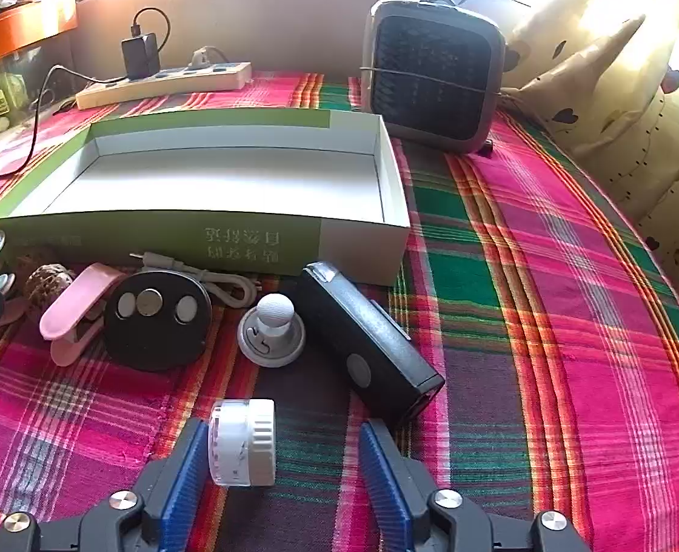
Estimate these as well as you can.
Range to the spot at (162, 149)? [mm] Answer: About 275 mm
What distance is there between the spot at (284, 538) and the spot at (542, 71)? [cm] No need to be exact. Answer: About 62 cm
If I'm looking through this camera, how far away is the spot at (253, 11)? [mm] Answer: About 493 mm
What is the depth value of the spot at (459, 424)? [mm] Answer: About 131 mm
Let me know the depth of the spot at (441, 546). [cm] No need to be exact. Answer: About 6 cm
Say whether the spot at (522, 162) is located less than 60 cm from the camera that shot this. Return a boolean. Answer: True
